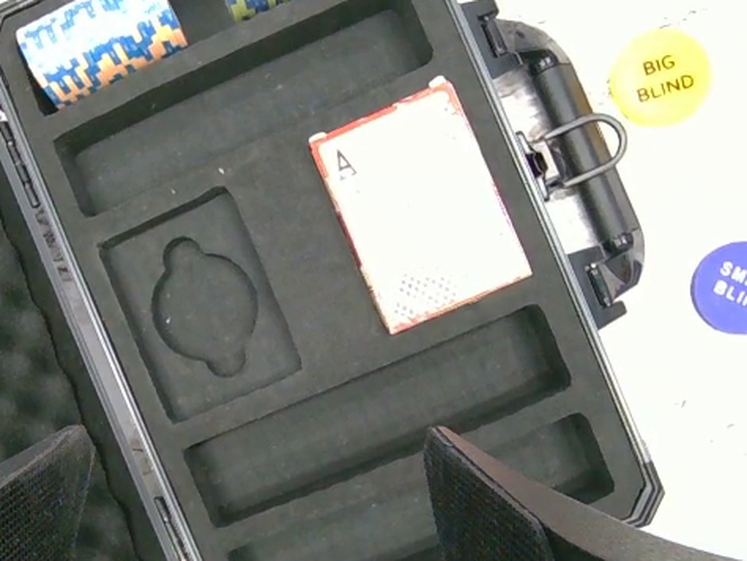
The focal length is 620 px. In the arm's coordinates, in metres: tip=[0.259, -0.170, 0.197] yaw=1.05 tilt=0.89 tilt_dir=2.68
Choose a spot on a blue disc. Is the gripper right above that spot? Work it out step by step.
Blue disc: pixel (739, 286)
Going straight down, the gripper lands at: (289, 408)
Gap right in the image ≈ 0.229 m
Gap up in the image ≈ 0.060 m
Image right, in the arm's axes = (cos(yaw), sin(yaw)) = (cos(1.05), sin(1.05)) = (0.498, 0.867)
Image up, in the arm's axes = (-sin(yaw), cos(yaw)) = (-0.867, 0.498)
Move = gap right * image right + gap up * image up = 0.229 * (0.498, 0.867) + 0.060 * (-0.867, 0.498) = (0.062, 0.228) m
New position = tip + move = (0.259, -0.170) + (0.062, 0.228) = (0.321, 0.058) m
Length of the move = sqrt(0.062^2 + 0.228^2) = 0.236 m
Lined up (within 0.02 m)? 0.236 >= 0.02, so no
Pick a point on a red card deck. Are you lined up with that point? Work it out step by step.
Red card deck: pixel (418, 208)
Going straight down, the gripper lands at: (289, 408)
Gap right in the image ≈ 0.057 m
Gap up in the image ≈ 0.086 m
Image right, in the arm's axes = (cos(yaw), sin(yaw)) = (cos(1.05), sin(1.05)) = (0.498, 0.867)
Image up, in the arm's axes = (-sin(yaw), cos(yaw)) = (-0.867, 0.498)
Move = gap right * image right + gap up * image up = 0.057 * (0.498, 0.867) + 0.086 * (-0.867, 0.498) = (-0.046, 0.092) m
New position = tip + move = (0.259, -0.170) + (-0.046, 0.092) = (0.213, -0.078) m
Length of the move = sqrt((-0.046)^2 + 0.092^2) = 0.103 m
Lined up (within 0.02 m)? 0.103 >= 0.02, so no
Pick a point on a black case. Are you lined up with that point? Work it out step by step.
Black case: pixel (374, 449)
Going straight down, the gripper lands at: (289, 408)
Gap right in the image ≈ 0.040 m
Gap up in the image ≈ -0.021 m
Image right, in the arm's axes = (cos(yaw), sin(yaw)) = (cos(1.05), sin(1.05)) = (0.498, 0.867)
Image up, in the arm's axes = (-sin(yaw), cos(yaw)) = (-0.867, 0.498)
Move = gap right * image right + gap up * image up = 0.040 * (0.498, 0.867) + (-0.021) * (-0.867, 0.498) = (0.038, 0.024) m
New position = tip + move = (0.259, -0.170) + (0.038, 0.024) = (0.297, -0.146) m
Length of the move = sqrt(0.038^2 + 0.024^2) = 0.045 m
Lined up (within 0.02 m)? 0.045 >= 0.02, so no
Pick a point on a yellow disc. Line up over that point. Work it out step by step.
Yellow disc: pixel (664, 76)
Going straight down, the gripper lands at: (289, 408)
Gap right in the image ≈ 0.191 m
Gap up in the image ≈ 0.167 m
Image right, in the arm's axes = (cos(yaw), sin(yaw)) = (cos(1.05), sin(1.05)) = (0.498, 0.867)
Image up, in the arm's axes = (-sin(yaw), cos(yaw)) = (-0.867, 0.498)
Move = gap right * image right + gap up * image up = 0.191 * (0.498, 0.867) + 0.167 * (-0.867, 0.498) = (-0.050, 0.249) m
New position = tip + move = (0.259, -0.170) + (-0.050, 0.249) = (0.209, 0.079) m
Length of the move = sqrt((-0.050)^2 + 0.249^2) = 0.254 m
Lined up to begin with (within 0.02 m)? 0.254 >= 0.02, so no
